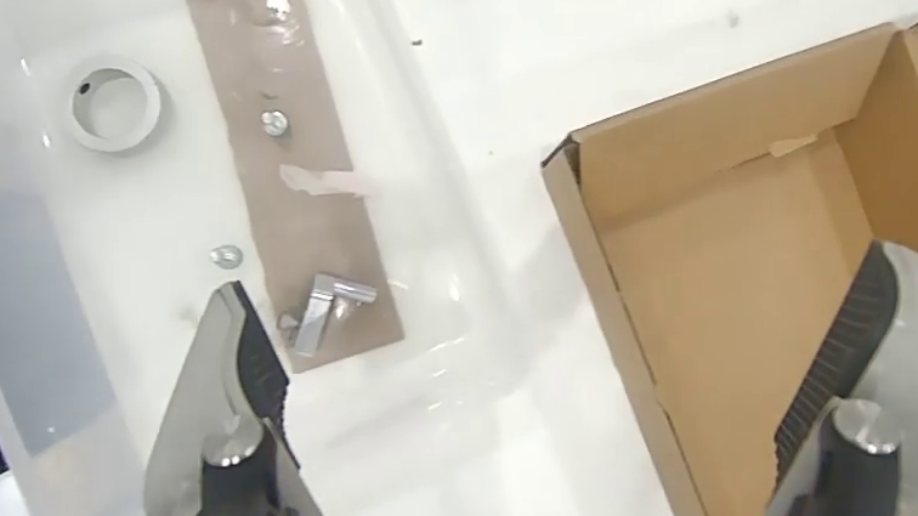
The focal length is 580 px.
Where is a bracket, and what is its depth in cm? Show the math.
Location: (318, 312)
Edge pixels: (315, 355), (349, 279)
Span in the image = sqrt((349 - 315)^2 + (355 - 279)^2) = 83 px
Actual span: about 4.6 cm
Distance from the camera = focal length * actual span / span in the image = 580 * 4.6 / 83 = 32.1 cm
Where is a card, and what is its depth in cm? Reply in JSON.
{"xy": [300, 37], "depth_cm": 32.0}
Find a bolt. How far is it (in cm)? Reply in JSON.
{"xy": [273, 125], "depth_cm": 31.4}
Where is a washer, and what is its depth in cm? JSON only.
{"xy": [222, 254], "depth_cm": 30.5}
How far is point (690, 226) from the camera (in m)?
0.364
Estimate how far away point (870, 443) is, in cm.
7.7
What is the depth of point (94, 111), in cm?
29.3
